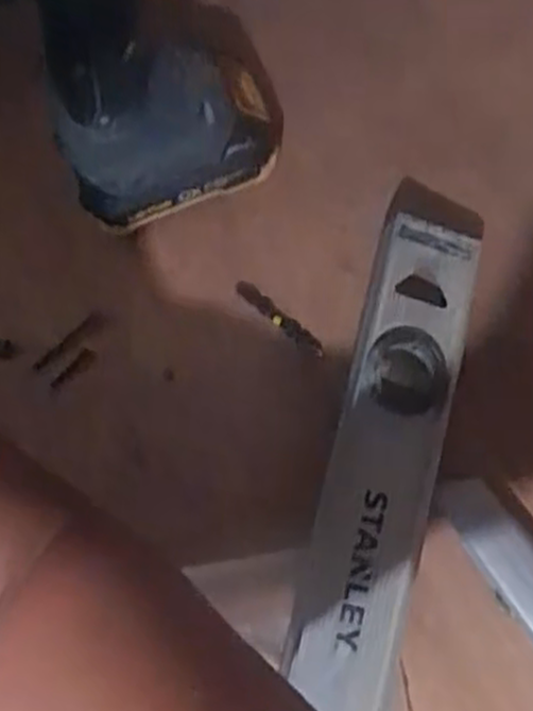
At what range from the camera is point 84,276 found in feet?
1.650

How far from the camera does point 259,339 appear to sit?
1.577 feet

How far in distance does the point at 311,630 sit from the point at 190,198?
0.823 ft

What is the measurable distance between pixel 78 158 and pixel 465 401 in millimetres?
249

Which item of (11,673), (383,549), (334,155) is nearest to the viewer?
(11,673)

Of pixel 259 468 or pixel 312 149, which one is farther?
pixel 312 149

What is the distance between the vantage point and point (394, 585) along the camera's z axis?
16.58 inches

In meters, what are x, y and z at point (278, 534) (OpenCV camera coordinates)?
(0.007, 0.094, 0.438)

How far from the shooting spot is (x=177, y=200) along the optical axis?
0.493m

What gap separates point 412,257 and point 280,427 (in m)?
0.119

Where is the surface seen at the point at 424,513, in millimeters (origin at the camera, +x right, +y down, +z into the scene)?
(82, 83, 431)

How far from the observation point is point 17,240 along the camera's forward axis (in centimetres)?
51.0

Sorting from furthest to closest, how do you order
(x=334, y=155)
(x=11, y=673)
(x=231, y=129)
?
(x=334, y=155) > (x=231, y=129) > (x=11, y=673)

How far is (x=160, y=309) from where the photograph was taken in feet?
1.612

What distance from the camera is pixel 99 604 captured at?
298 millimetres

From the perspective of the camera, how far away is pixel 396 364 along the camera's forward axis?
449mm

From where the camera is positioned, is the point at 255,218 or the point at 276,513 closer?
the point at 276,513

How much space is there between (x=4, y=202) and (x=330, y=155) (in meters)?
0.196

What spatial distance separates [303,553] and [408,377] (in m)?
0.109

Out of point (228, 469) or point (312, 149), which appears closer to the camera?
point (228, 469)

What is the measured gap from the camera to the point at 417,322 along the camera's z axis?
456mm

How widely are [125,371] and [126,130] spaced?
0.426ft

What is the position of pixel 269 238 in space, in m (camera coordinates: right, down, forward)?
(0.002, -0.068, 0.503)
